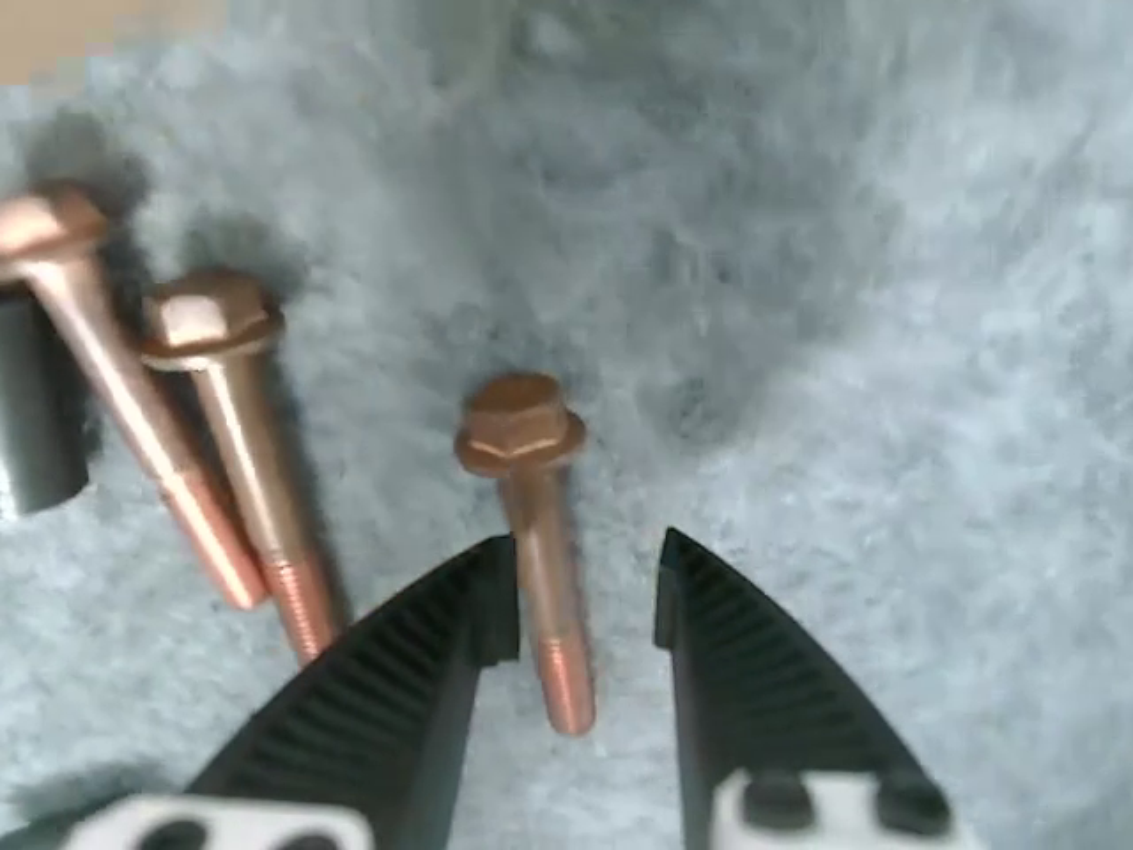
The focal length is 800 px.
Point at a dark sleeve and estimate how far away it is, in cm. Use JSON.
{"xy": [36, 417], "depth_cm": 11.9}
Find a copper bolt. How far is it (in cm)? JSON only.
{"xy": [531, 514], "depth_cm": 13.1}
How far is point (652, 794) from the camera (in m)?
0.17
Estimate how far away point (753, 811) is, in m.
0.07
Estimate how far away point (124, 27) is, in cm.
11.0
